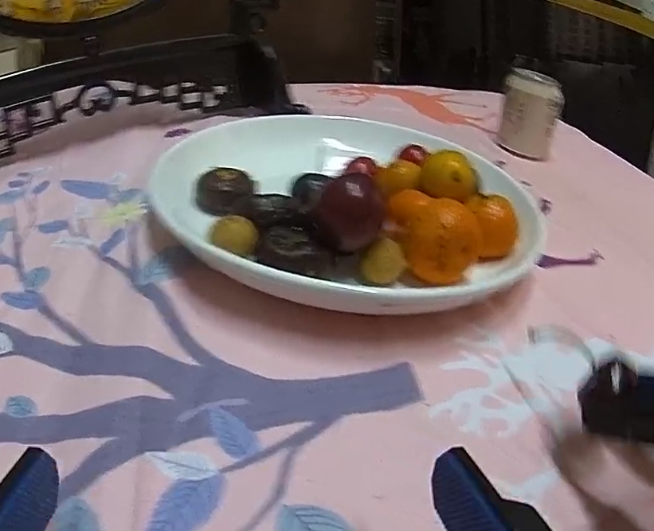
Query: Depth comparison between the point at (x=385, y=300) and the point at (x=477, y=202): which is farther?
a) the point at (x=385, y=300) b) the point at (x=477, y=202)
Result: b
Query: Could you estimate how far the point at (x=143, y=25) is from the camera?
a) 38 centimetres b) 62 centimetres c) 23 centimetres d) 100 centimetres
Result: d
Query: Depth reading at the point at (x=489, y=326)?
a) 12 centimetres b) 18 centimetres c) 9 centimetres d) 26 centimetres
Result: d
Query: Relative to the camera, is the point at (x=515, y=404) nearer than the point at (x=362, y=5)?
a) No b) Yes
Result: b
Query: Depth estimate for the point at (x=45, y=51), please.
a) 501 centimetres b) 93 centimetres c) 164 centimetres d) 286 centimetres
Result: b
